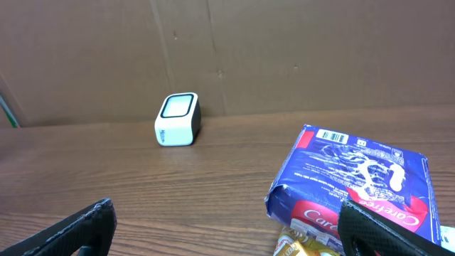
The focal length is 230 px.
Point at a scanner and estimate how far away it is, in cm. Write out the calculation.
Location: (178, 118)
Endpoints: (156, 119), (200, 119)
Size in pixels = 200 - 156 = 44 px
Physical size: about 10.9 cm
Depth = focal length * physical size / size in pixels = 230 * 10.9 / 44 = 57.0 cm
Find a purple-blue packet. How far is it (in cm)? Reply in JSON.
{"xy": [355, 178], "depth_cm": 21.1}
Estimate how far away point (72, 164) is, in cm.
53.5
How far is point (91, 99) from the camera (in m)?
0.759
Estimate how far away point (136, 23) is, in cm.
60.8
